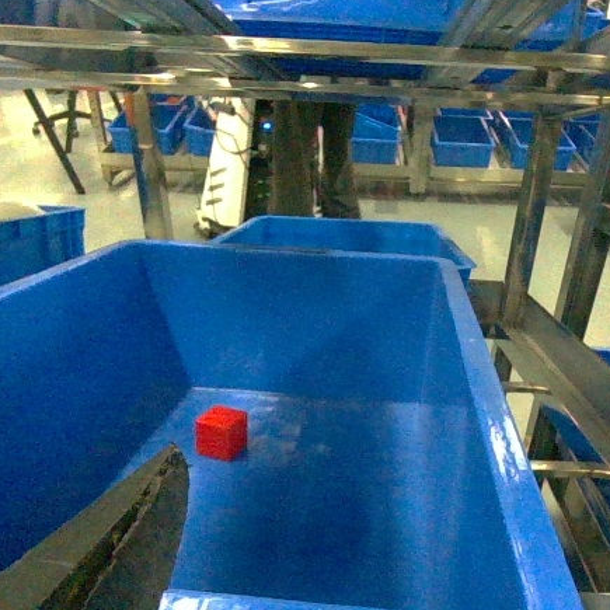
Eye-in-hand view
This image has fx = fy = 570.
Let me know whether the plain bright-red magnetic block exceeds 2 centimetres in width. (yes/no)
Answer:
yes
Report the depth value at the plain bright-red magnetic block.
Answer:
around 51.1 centimetres
